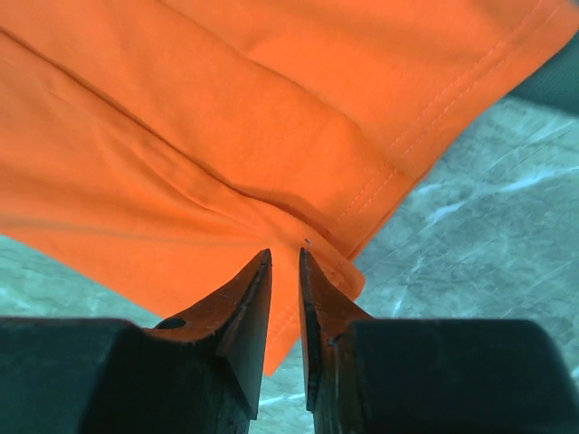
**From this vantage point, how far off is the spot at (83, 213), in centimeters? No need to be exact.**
Roughly 19 cm

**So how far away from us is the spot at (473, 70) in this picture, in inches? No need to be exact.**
Roughly 6 in

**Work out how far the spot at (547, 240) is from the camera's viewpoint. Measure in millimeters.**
Roughly 188 mm

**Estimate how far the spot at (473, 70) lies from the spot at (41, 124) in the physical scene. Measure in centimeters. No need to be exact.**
Roughly 20 cm

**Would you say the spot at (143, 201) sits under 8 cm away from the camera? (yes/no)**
No

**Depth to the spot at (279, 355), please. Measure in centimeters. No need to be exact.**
Roughly 22 cm

